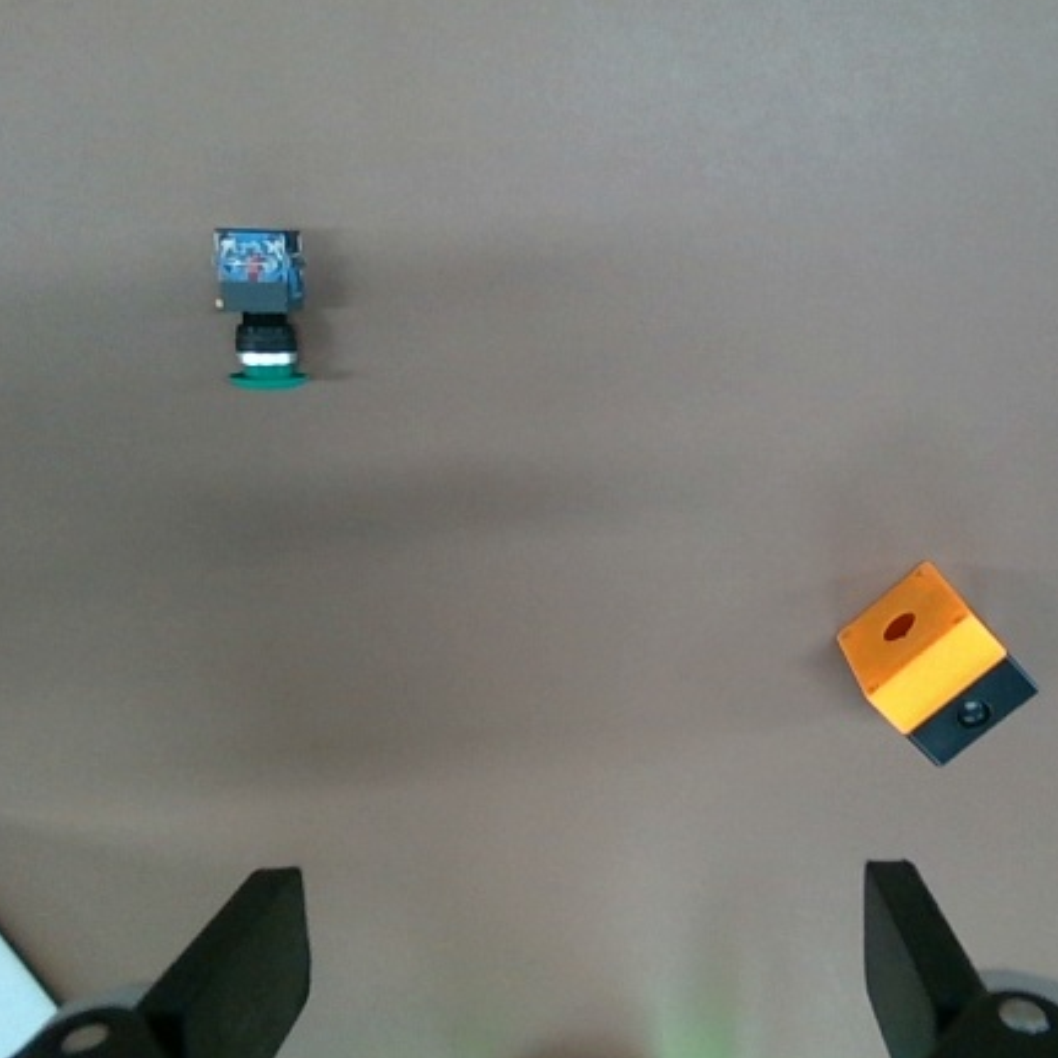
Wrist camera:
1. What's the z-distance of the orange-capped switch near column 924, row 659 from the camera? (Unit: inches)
19.8 in
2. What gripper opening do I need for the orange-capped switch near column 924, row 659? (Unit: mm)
92 mm
